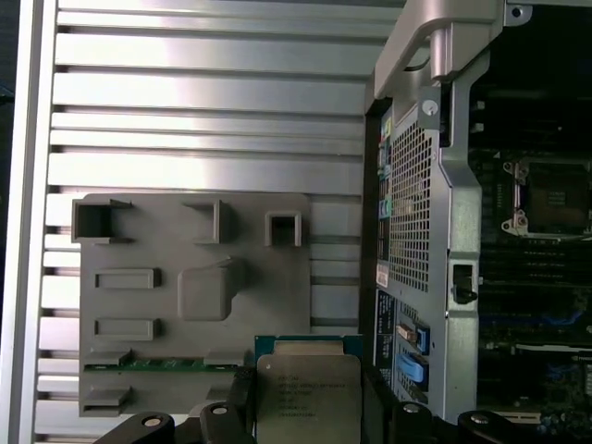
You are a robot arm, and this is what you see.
**I'd like to know the distance between point <251, 266> and point <104, 47>. [cm] Return JSON.**
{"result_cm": 26.0}

**Taking depth into account, what's the distance between point <259, 41> and point <537, 314>? [cm] Return JSON.**
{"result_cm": 37.1}

**20 centimeters — is point <105, 346> closer than that to the camera? Return JSON.**
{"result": false}

**Work out how far point <251, 266> is from the camera's viewpoint. [cm] Return JSON.**
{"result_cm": 34.6}

**Camera-to-point <119, 243> range? [cm] Return JSON.**
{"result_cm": 34.5}

**If I'm looking through this camera, how far away is point <259, 41>? [cm] Return JSON.**
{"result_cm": 35.8}

**From where this photo was taken, how far away is point <537, 314>? [cm] Return JSON.**
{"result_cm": 33.4}

**how far away is point <548, 286> from the camera in this shot
[cm] Return JSON.**
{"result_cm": 33.5}

